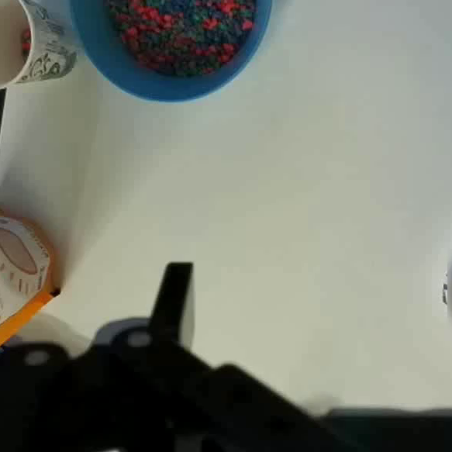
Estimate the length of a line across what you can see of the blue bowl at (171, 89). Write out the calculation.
Actual span ≈ 16.4 cm
Opposite edges: (74, 23), (267, 23)
Apparent span = 267 - 74 = 193 px
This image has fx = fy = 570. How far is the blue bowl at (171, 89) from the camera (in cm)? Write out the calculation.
Distance from the camera = focal length · actual span / apparent span = 570 · 16.4 / 193 = 48.4 cm
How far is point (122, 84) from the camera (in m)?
0.49
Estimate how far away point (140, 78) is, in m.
0.50
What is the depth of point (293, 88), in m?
0.53
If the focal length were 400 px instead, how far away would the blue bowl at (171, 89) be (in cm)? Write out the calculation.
Distance from the camera = focal length · actual span / apparent span = 400 · 16.4 / 193 = 34.0 cm
